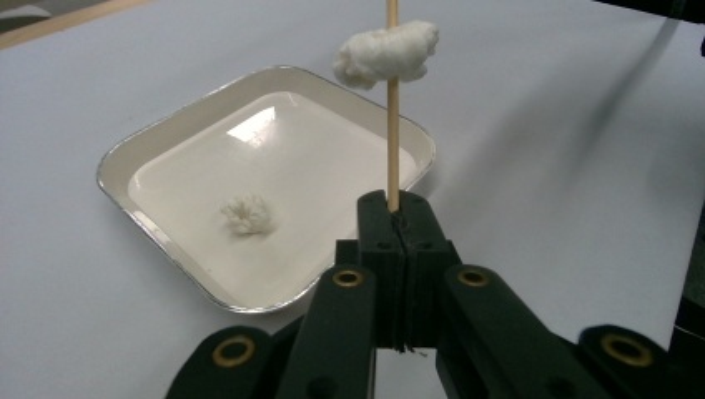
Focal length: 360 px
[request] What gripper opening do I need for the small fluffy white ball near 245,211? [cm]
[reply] 2.0 centimeters.
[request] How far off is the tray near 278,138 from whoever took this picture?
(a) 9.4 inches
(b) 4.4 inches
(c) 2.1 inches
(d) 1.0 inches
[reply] a
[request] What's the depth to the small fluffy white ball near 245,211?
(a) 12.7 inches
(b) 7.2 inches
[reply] b
